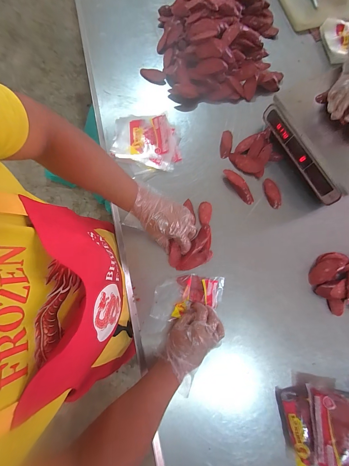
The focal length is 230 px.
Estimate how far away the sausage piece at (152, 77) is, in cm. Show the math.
Edges: (140, 73), (165, 78)
True size ≈ 8.7 cm
Size in the image = √((165 - 140)² + (78 - 73)²) = 25 px
Depth = focal length × true size / size in the image = 230 × 8.7 / 25 = 80.0 cm
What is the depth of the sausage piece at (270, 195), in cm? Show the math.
Edges: (265, 179), (279, 207)
True size ≈ 9.6 cm
Size in the image = √((279 - 265)² + (207 - 179)²) = 31 px
Depth = focal length × true size / size in the image = 230 × 9.6 / 31 = 71.2 cm
